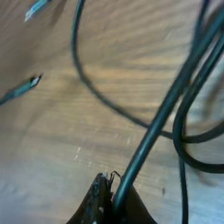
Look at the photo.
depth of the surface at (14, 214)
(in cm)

32.4

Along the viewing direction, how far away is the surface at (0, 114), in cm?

31.5

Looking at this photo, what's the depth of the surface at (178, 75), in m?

0.142

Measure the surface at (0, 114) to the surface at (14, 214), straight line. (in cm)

16.1

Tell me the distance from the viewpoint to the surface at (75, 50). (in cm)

20.1

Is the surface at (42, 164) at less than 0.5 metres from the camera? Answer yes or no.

Yes.

